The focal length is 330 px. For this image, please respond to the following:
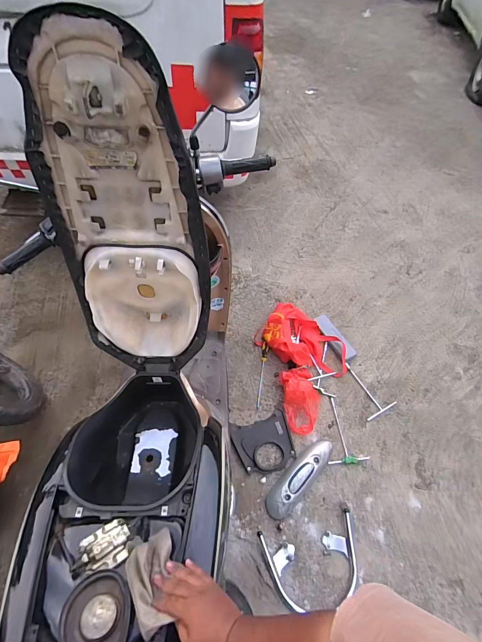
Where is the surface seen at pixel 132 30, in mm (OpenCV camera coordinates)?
(-150, -403, 459)

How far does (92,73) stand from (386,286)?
177.7 centimetres

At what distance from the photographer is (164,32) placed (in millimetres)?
1236

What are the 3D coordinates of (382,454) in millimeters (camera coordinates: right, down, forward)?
(610, 576, 1401)

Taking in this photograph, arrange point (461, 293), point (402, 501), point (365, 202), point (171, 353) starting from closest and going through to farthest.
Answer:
point (171, 353) → point (402, 501) → point (461, 293) → point (365, 202)

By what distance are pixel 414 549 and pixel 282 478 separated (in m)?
0.54

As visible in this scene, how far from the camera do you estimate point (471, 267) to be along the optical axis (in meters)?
1.93

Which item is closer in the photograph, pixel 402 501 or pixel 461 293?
pixel 402 501

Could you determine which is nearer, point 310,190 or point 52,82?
point 52,82

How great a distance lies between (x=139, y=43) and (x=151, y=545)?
82.3cm

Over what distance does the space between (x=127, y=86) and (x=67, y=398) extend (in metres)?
1.38

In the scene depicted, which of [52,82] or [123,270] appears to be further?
[123,270]

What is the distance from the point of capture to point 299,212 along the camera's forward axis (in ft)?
7.40

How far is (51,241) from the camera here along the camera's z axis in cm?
74.7

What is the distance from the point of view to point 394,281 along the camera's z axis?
192.0 cm

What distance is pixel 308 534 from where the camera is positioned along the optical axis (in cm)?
123.4

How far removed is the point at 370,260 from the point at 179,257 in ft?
5.25

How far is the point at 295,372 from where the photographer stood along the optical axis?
60.82 inches

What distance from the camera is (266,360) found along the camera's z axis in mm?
1632

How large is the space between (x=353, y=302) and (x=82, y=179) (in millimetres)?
1546

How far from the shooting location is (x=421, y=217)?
2191 millimetres

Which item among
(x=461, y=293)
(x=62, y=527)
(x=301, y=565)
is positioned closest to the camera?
(x=62, y=527)

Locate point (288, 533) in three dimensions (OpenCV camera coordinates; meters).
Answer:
(0.181, 0.802, 1.234)
